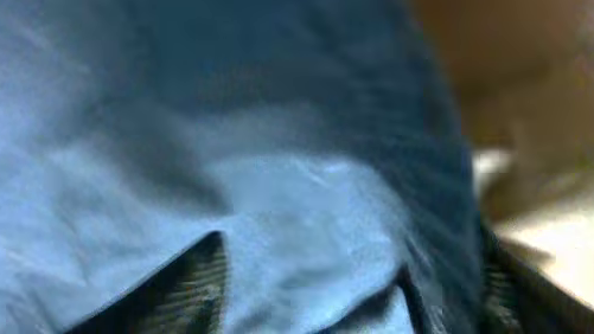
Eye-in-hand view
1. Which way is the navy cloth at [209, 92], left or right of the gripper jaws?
Easy: left.
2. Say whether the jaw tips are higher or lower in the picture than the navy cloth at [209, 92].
In the picture, the jaw tips appear lower than the navy cloth at [209, 92].
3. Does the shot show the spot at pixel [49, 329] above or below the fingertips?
The spot at pixel [49, 329] appears below the fingertips in the shot.
